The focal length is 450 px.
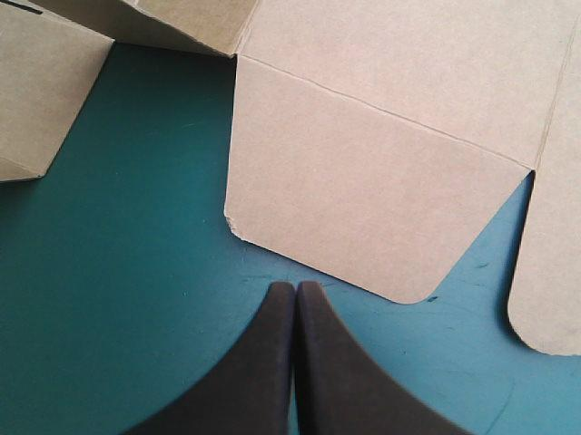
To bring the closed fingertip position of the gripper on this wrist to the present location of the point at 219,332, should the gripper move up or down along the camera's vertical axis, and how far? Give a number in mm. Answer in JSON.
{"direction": "down", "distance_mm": 44}

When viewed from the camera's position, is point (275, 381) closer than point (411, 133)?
Yes

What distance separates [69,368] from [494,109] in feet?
0.944

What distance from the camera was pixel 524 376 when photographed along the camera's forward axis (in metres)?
0.237

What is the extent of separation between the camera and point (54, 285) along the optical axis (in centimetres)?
26.5

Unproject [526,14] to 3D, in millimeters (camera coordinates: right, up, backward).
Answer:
(150, 115, -285)

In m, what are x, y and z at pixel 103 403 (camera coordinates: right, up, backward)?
(-0.102, -0.114, -0.248)

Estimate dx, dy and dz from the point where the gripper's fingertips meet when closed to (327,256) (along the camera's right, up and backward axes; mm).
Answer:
(20, -3, -135)

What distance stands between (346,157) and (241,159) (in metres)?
0.064

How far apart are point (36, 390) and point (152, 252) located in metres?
0.097

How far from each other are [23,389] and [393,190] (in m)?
0.238

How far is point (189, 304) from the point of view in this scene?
0.845 feet

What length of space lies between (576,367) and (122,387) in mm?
243

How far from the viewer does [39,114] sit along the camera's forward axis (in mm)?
290

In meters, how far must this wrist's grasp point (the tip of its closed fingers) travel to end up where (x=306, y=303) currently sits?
0.020

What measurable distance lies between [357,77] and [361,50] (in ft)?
0.062

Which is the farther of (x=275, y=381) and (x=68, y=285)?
(x=68, y=285)

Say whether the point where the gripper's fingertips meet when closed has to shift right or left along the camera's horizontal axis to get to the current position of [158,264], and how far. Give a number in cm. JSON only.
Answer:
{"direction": "left", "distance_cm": 7.8}

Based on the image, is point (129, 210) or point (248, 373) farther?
point (129, 210)

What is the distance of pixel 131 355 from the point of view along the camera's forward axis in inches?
9.97

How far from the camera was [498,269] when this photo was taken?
0.823 ft

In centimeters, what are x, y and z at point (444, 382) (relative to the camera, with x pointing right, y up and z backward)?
(8.2, -9.9, -23.9)

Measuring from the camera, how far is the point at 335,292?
25.4cm

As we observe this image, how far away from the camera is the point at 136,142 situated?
28.4 centimetres

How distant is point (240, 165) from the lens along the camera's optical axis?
0.272 metres
